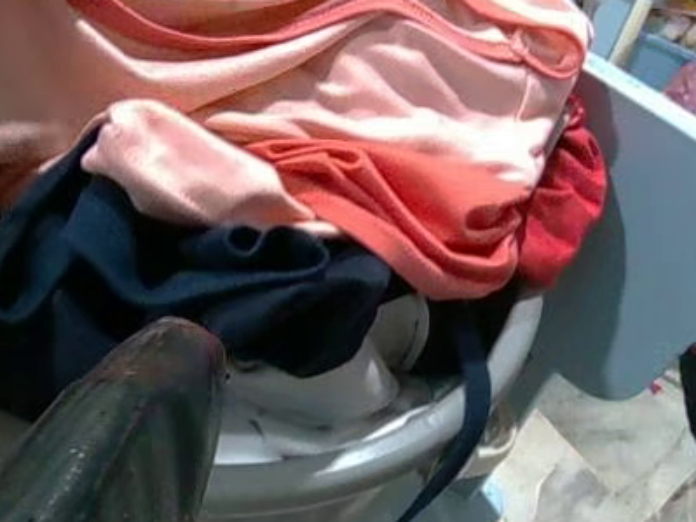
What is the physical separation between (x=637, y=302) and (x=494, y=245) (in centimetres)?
17.7

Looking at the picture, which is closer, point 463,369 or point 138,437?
point 138,437

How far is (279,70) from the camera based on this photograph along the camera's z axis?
0.986 ft

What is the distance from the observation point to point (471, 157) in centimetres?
30.9

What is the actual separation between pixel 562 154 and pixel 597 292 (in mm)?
115

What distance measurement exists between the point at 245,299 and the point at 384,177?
8.8cm

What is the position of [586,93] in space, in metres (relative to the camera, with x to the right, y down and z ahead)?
(0.143, -0.100, 0.421)

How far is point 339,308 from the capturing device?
0.24 metres

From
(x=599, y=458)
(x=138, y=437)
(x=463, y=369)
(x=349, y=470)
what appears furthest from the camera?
(x=599, y=458)

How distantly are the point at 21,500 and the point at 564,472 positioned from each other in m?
1.02

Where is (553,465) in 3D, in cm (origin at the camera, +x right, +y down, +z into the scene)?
(29.8, 29.6, 98.7)

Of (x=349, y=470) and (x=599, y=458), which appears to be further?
(x=599, y=458)

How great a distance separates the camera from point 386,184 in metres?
0.28

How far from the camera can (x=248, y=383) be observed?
0.24 m

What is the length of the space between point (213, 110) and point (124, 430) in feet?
0.78

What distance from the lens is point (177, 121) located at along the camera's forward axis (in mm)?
249

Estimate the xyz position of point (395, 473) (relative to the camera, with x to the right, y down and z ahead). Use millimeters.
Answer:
(19, 84, 274)

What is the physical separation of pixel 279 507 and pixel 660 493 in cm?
90.5

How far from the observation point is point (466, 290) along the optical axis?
292 millimetres

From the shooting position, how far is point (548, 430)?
1.03 m

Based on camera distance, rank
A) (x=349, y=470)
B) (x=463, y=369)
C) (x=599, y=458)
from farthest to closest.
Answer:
(x=599, y=458)
(x=463, y=369)
(x=349, y=470)

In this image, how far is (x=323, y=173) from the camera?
0.903 ft

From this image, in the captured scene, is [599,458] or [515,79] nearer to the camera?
[515,79]
